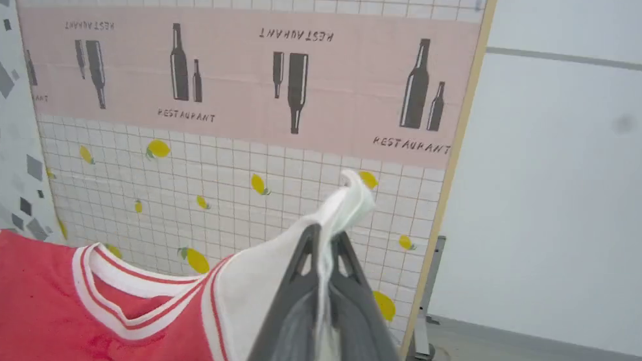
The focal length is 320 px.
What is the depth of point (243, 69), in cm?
76.4
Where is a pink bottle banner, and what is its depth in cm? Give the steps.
Position in the image: (340, 84)
Edges: (236, 138), (250, 11)
Apparent size = √((250 - 236)² + (138 - 11)²) = 128 px
Actual size ≈ 29.3 cm
Depth = focal length × actual size / apparent size = 320 × 29.3 / 128 = 73.2 cm
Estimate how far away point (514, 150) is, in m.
0.83
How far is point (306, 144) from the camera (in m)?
0.79
